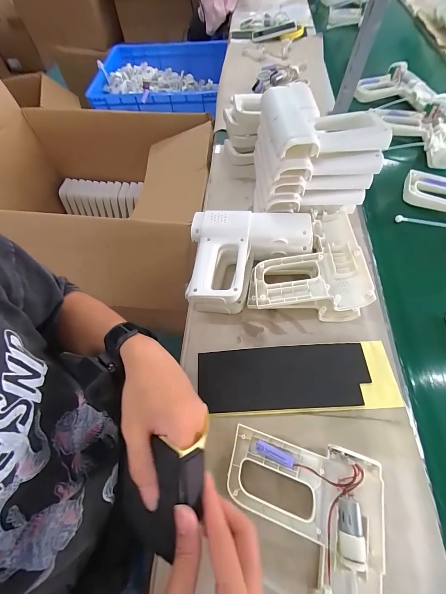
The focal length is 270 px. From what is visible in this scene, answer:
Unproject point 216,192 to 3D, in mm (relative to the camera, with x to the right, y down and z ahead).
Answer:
(-16, -255, 632)

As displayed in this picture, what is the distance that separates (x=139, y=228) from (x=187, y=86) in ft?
2.758

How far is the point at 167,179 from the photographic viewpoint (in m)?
0.991

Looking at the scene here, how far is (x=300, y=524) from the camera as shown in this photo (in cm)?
33.0

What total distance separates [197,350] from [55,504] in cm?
24.6

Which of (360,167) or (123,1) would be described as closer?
(360,167)

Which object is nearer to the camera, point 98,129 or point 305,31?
point 98,129

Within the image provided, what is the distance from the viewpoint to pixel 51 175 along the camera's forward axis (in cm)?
94.6

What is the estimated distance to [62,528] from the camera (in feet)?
1.044

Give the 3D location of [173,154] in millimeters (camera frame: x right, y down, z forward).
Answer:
(-174, -497, 896)

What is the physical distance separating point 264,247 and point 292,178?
0.422 feet

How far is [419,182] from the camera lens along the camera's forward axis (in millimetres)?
584

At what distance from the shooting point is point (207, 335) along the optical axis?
45.8 centimetres

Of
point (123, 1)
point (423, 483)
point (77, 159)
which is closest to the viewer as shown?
point (423, 483)

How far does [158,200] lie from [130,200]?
0.109m

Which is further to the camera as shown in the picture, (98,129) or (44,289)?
(98,129)

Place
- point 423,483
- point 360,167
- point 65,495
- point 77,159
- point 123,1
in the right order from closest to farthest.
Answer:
point 65,495
point 423,483
point 360,167
point 77,159
point 123,1

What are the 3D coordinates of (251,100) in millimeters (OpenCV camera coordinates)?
(64, -452, 586)

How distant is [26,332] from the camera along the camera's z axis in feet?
0.929

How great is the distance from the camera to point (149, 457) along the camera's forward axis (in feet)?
0.803

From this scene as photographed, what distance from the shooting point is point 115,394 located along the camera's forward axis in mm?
288

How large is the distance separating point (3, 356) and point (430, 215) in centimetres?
74.4

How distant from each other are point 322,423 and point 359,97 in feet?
3.041
